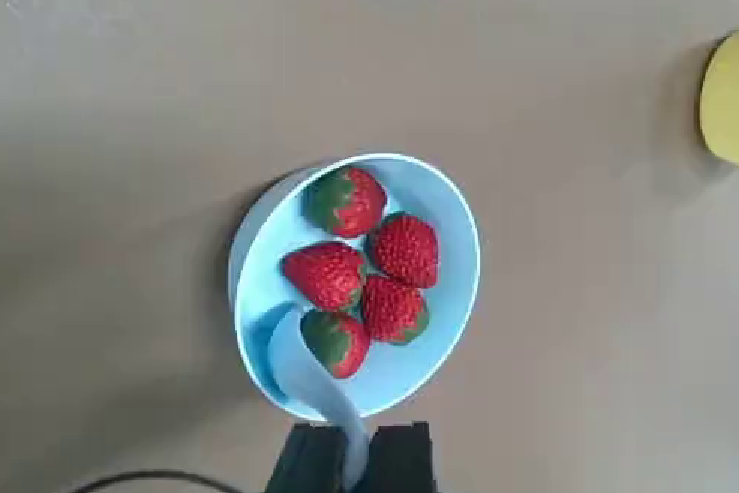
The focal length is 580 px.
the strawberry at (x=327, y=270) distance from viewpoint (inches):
10.0
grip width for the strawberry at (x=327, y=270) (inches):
1.4
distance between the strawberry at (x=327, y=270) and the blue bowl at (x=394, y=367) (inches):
2.5
